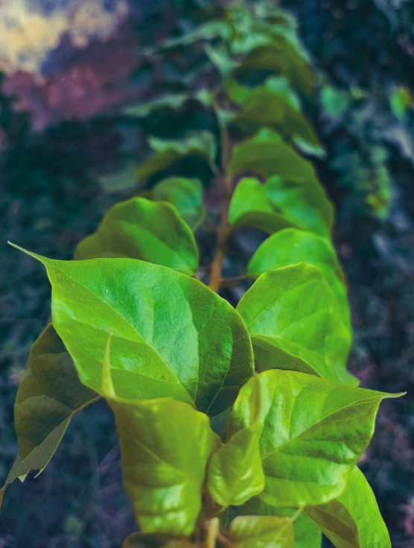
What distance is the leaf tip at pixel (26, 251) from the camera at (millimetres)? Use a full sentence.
The estimated depth of the leaf tip at pixel (26, 251) from the camera is 175 millimetres.
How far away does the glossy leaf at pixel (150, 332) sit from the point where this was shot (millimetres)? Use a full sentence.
The depth of the glossy leaf at pixel (150, 332) is 180 millimetres.
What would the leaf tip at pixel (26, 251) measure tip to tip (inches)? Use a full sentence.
At its longest, the leaf tip at pixel (26, 251) measures roughly 0.4 inches.
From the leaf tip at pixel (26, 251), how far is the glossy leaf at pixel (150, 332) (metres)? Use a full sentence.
distance from the leaf tip at pixel (26, 251) to the glossy leaf at pixel (150, 332) is roughly 0.040 metres
